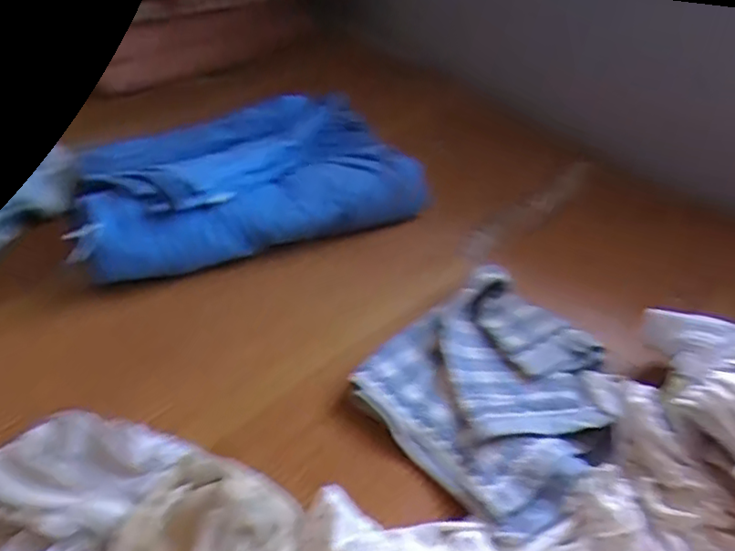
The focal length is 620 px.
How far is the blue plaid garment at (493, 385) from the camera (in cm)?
67.2
